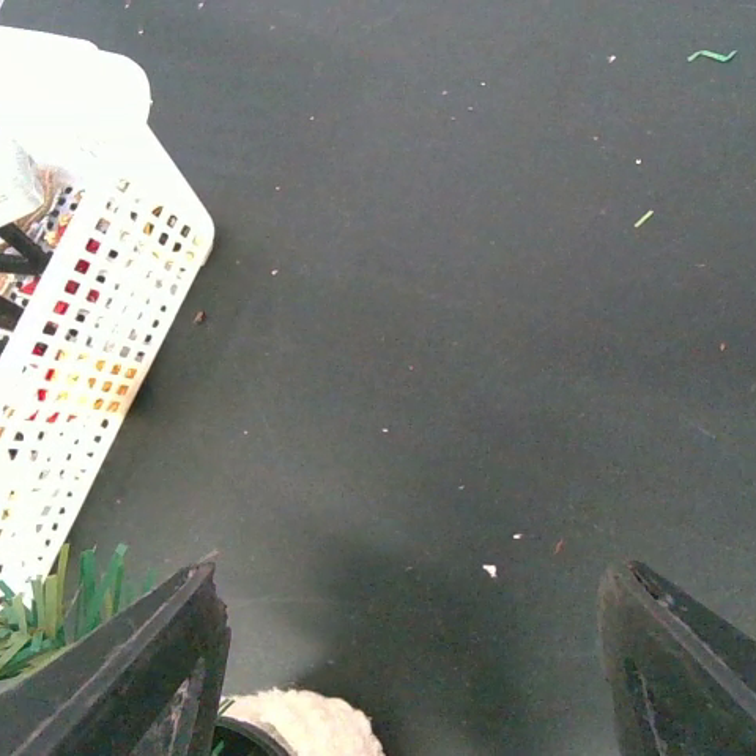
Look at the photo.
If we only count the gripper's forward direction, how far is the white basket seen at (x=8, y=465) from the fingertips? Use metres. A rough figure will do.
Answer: Looks like 0.16 metres.
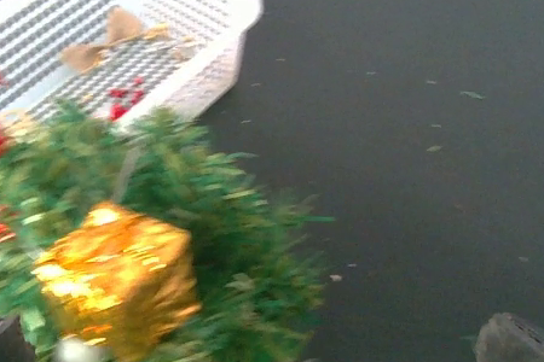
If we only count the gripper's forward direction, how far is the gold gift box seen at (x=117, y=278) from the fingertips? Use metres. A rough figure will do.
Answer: Looks like 0.03 metres.
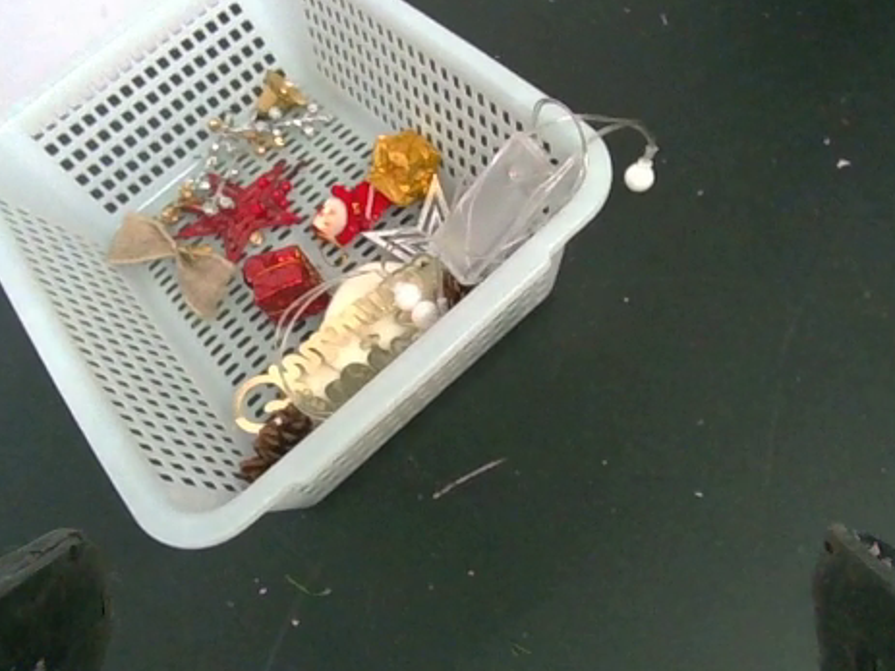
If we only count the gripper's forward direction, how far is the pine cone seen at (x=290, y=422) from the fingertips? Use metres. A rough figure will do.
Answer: Looks like 0.25 metres.
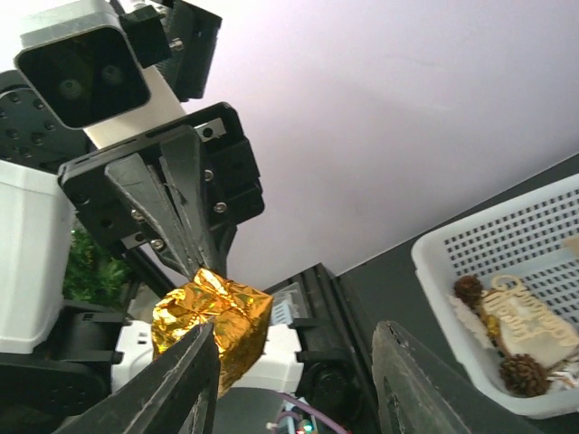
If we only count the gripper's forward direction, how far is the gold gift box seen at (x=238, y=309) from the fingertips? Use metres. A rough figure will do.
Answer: Looks like 0.02 metres.
